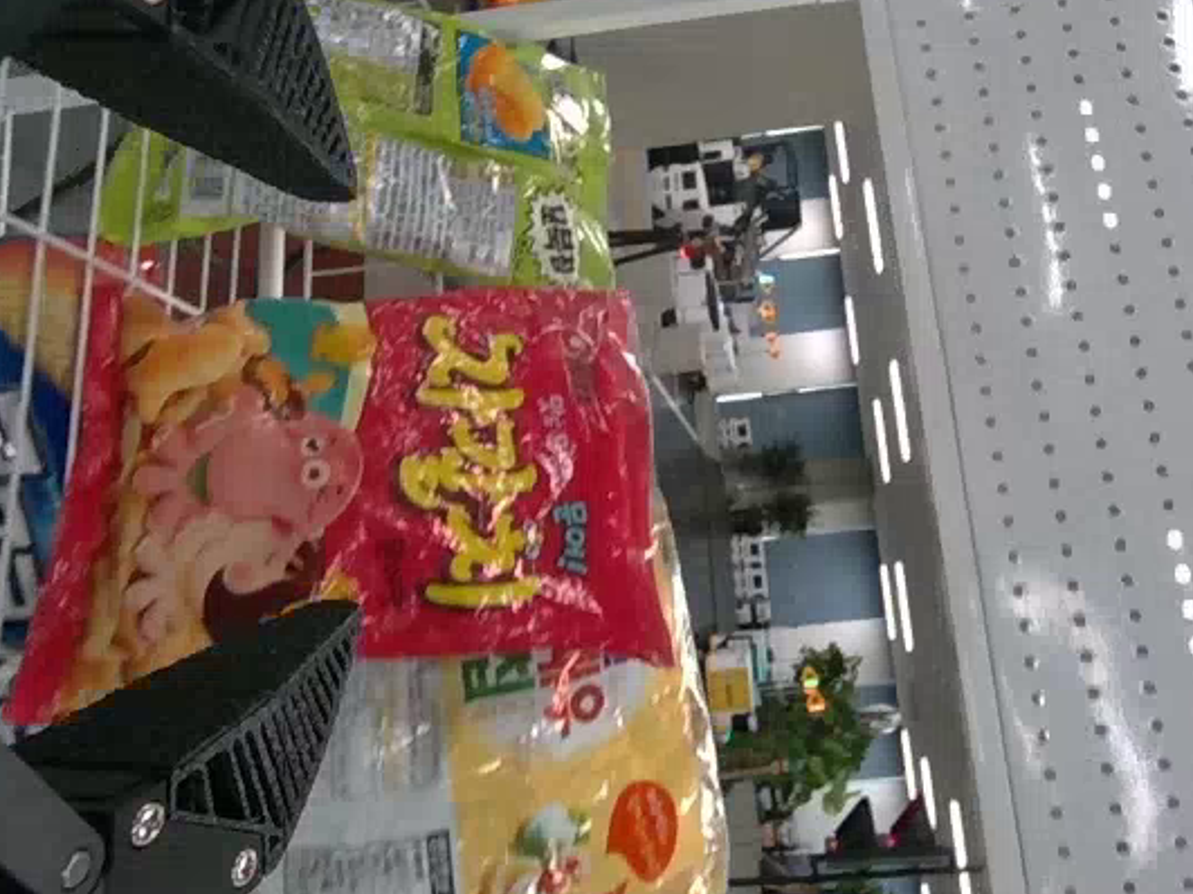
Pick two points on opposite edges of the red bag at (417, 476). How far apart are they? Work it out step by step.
Actual size ≈ 22.6 cm
Edges: (65, 509), (649, 455)
Size in pixels = √((649 - 65)² + (509 - 455)²) = 586 px
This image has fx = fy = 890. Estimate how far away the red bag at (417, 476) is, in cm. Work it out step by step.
Distance from the camera = focal length × actual size / size in pixels = 890 × 22.6 / 586 = 34.3 cm
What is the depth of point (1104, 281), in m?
0.432
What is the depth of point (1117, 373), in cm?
42.1
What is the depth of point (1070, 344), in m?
0.427
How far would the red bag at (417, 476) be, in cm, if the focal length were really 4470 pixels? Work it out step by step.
Distance from the camera = focal length × actual size / size in pixels = 4470 × 22.6 / 586 = 172.4 cm
